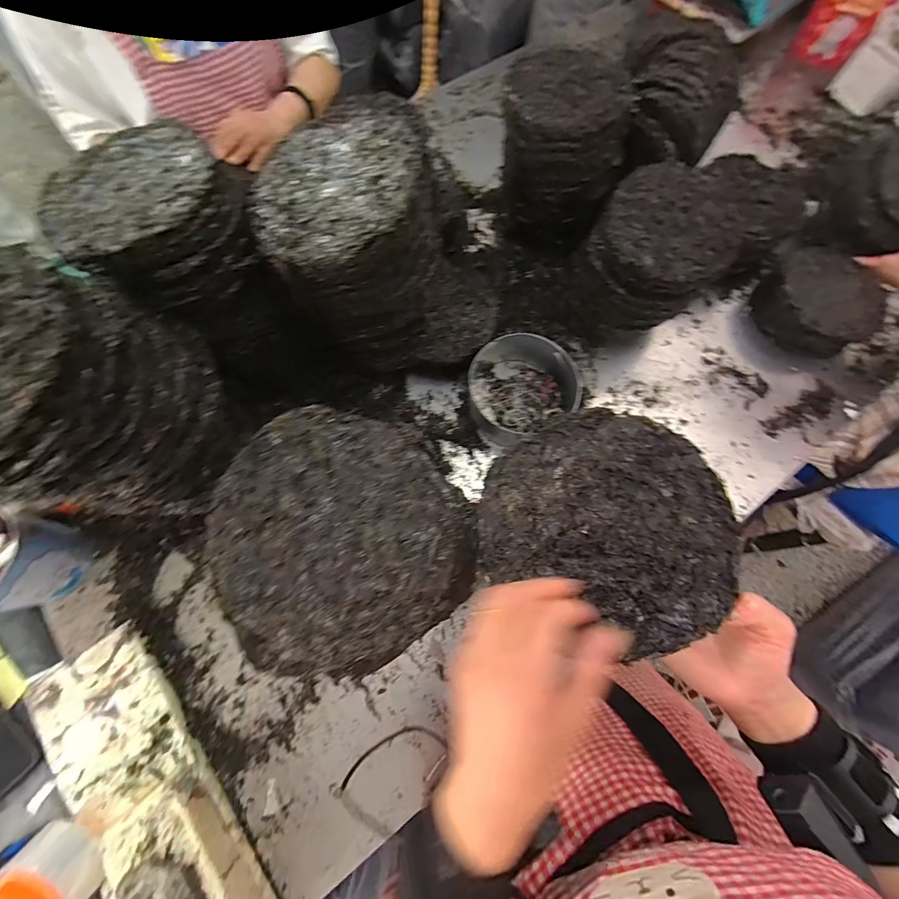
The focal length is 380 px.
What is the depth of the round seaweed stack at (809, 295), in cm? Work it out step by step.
Edges: (747, 302), (886, 302)
True span ~ 26.7 cm
Span in pixels = 886 - 747 = 139 px
Distance from the camera = focal length * true span / span in pixels = 380 * 26.7 / 139 = 73.0 cm
